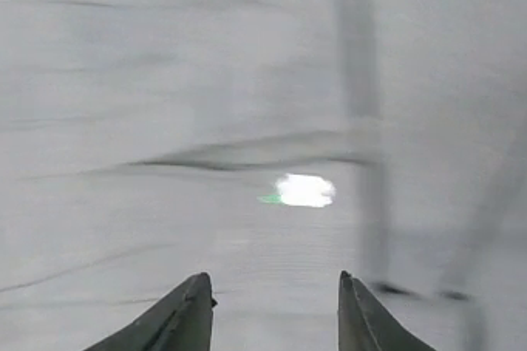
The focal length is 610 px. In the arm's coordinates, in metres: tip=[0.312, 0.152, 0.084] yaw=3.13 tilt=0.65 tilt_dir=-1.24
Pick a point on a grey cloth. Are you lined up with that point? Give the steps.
Grey cloth: at (50, 118)
Spot straight below the gripper: (336, 210)
Offset right in the picture ≈ -0.117 m
Offset up in the picture ≈ 0.032 m
Picture right, in the arm's axes = (cos(yaw), sin(yaw)) = (cos(3.13), sin(3.13)) = (-1.000, 0.012)
Picture up, in the arm's axes = (-sin(yaw), cos(yaw)) = (-0.012, -1.000)
Move = offset right * picture right + offset up * picture up = -0.117 * (-1.000, 0.012) + 0.032 * (-0.012, -1.000) = (0.117, -0.033) m
Goal = tip + move = (0.312, 0.152) + (0.117, -0.033) = (0.429, 0.119) m
Distance to move = sqrt(0.117^2 + (-0.033)^2) = 0.122 m
Lined up (within 0.02 m)? 0.122 >= 0.02, so no
